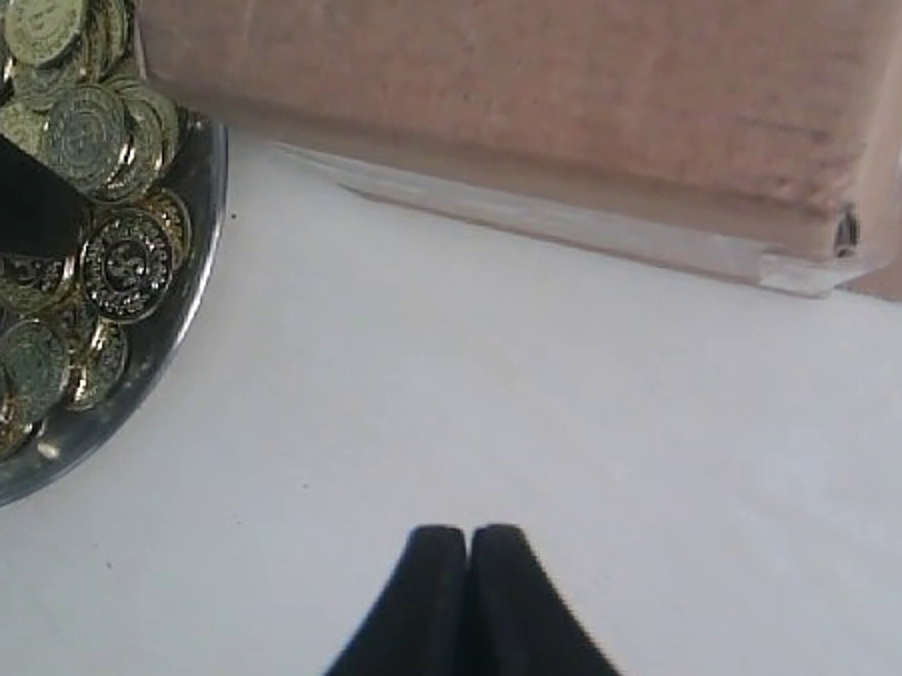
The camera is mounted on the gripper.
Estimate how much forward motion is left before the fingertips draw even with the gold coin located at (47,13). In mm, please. About 232 mm.
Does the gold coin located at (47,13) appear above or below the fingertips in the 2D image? Above.
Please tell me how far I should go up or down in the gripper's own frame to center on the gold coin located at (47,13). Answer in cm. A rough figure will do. 5 cm up.
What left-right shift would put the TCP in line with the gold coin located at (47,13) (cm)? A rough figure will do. 13 cm left.
